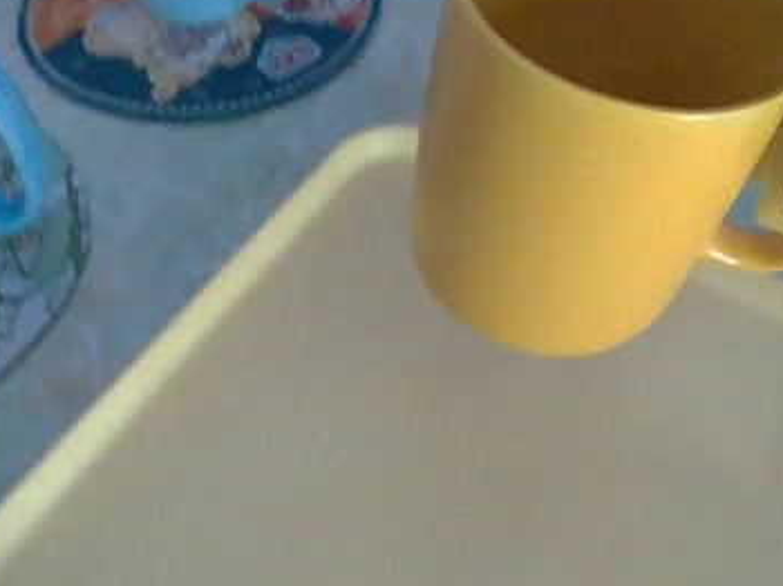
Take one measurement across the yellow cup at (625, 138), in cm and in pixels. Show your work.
True span: about 7.3 cm
Edges: (428, 98), (755, 165)
Span in the image = sqrt((755 - 428)^2 + (165 - 98)^2) = 334 px
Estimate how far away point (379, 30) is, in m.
0.438
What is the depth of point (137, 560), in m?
0.271
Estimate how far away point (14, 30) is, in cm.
43.4
